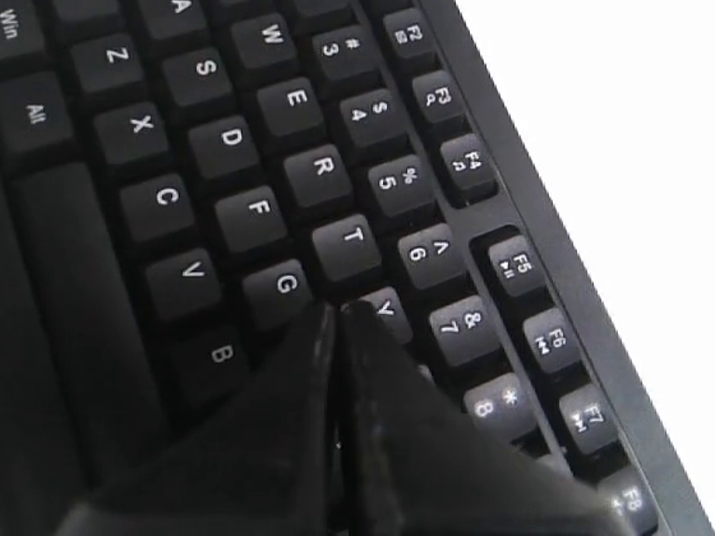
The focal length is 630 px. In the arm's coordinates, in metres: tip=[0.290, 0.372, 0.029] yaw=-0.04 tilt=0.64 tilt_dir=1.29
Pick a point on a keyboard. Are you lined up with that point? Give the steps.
Keyboard: pixel (195, 130)
Where the gripper would land if lowered straight down: (316, 378)
Gap right in the image ≈ -0.029 m
Gap up in the image ≈ 0.057 m
Image right, in the arm's axes = (cos(yaw), sin(yaw)) = (cos(-0.04), sin(-0.04)) = (0.999, -0.040)
Image up, in the arm's axes = (-sin(yaw), cos(yaw)) = (0.040, 0.999)
Move = gap right · image right + gap up · image up = -0.029 · (0.999, -0.040) + 0.057 · (0.040, 0.999) = (-0.027, 0.058) m
Target = tip + move = (0.290, 0.372) + (-0.027, 0.058) = (0.263, 0.430) m
Length of the move = √((-0.027)² + 0.058²) = 0.064 m
Lined up (within 0.02 m)? 0.064 ≥ 0.02, so no
